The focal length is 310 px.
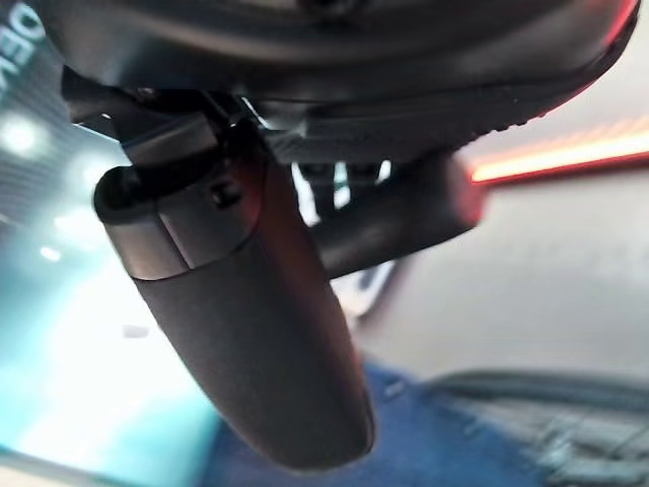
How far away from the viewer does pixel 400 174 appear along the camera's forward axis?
0.101 m

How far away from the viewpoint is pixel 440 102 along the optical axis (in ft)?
0.172

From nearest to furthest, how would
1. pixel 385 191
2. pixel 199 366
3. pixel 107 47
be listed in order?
pixel 107 47, pixel 199 366, pixel 385 191

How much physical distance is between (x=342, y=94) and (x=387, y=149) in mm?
19

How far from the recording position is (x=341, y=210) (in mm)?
120

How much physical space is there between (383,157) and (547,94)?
31 mm

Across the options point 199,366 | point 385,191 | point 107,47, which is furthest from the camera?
point 385,191

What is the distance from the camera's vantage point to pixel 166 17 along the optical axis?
1.49 inches

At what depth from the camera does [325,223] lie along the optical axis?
4.72 inches

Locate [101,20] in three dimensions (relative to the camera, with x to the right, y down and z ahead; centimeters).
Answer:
(-2.8, -3.0, 3.8)

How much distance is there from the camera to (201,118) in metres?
0.049

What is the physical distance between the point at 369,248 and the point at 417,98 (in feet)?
0.218

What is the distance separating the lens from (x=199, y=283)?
5.5 cm

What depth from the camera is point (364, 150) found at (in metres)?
0.066

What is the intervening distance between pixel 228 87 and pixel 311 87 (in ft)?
0.042

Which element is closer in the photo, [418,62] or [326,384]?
[418,62]

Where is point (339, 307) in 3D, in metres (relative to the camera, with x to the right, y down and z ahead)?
(0.004, 0.013, 0.072)

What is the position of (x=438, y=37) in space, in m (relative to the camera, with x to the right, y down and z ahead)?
(0.016, -0.030, 0.042)

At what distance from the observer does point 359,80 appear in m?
0.047

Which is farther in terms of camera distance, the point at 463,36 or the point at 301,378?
the point at 301,378

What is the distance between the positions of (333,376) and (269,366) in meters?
0.015

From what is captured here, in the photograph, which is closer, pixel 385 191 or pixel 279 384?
pixel 279 384
